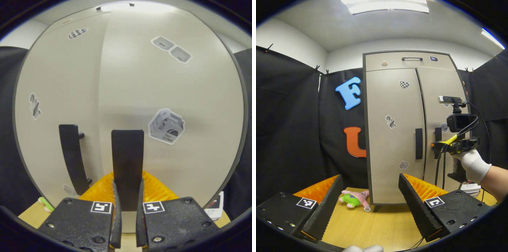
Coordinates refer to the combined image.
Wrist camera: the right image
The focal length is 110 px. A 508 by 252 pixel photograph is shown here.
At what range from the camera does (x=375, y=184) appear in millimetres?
511

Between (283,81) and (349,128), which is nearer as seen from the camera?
(283,81)

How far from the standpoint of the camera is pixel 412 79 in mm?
510

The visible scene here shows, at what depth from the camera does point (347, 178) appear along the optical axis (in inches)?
39.75

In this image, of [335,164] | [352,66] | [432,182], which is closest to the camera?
[432,182]

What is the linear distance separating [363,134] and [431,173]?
70.6cm

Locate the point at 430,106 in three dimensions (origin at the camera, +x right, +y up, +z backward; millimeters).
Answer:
(230, 105, -487)

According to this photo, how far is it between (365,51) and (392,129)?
1.643 metres

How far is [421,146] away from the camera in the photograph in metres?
0.482

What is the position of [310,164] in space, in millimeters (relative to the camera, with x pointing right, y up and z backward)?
(-619, -389, -787)

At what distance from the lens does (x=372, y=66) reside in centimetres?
53.1

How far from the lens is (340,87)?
102.8cm

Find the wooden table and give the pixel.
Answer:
(373, 227)

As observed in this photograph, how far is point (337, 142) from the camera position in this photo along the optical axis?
3.311 feet

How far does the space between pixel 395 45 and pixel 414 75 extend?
139.9 cm

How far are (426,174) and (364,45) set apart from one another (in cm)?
209.0

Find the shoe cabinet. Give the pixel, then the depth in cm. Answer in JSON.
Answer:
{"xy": [409, 126], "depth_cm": 50.9}

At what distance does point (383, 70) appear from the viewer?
0.527 m

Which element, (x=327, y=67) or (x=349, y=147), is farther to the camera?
(x=327, y=67)
